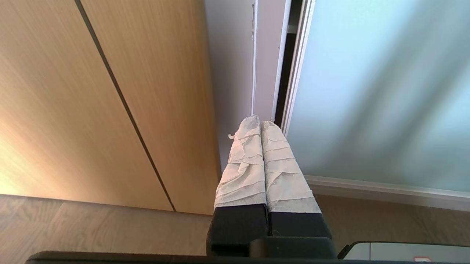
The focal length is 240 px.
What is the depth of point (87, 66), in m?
0.38
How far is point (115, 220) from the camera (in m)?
0.76
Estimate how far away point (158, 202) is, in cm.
73.2
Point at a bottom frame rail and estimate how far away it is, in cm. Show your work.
Location: (385, 189)
Opposite edges: (386, 202), (388, 184)
Size in the image = √((388 - 386)² + (202 - 184)²) = 18 px
True size ≈ 6.0 cm
Depth = focal length × true size / size in the image = 240 × 6.0 / 18 = 80.0 cm
